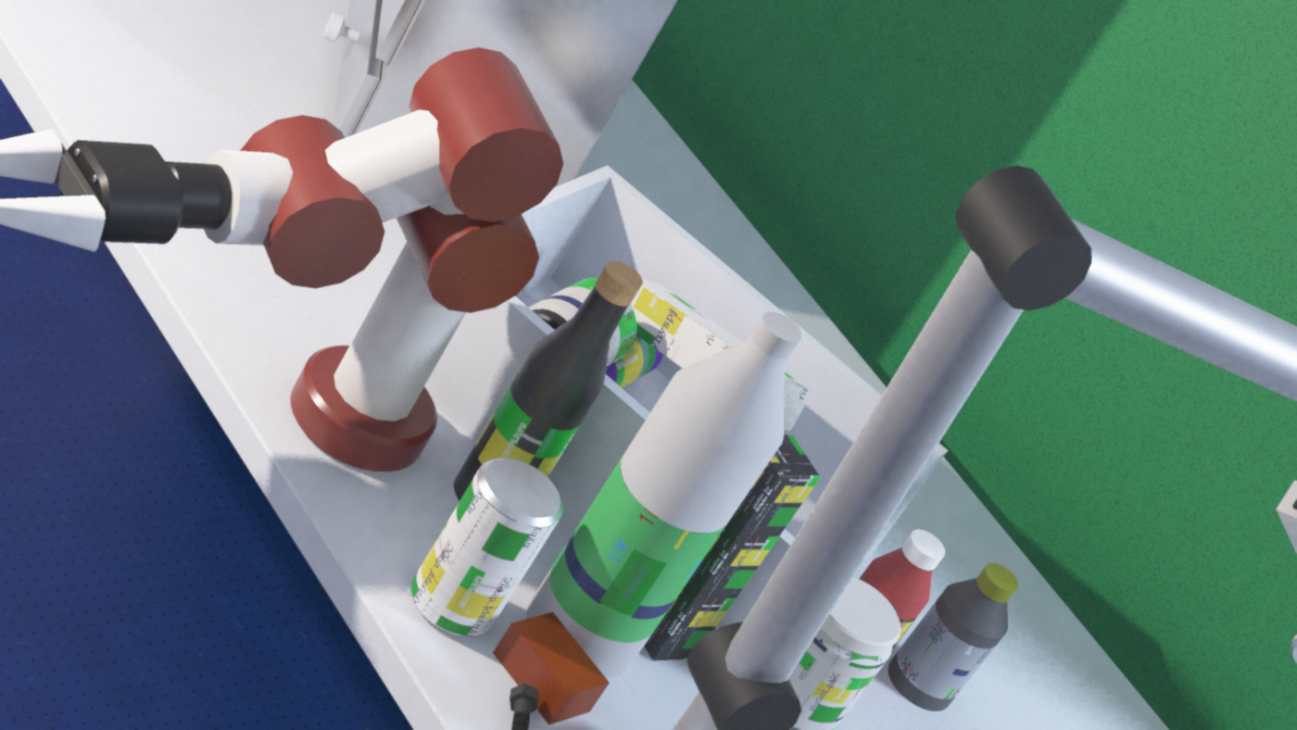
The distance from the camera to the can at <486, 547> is 1.78 meters.
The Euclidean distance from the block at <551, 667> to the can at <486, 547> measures 0.10 meters.
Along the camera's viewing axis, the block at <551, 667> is 1.81 meters out.
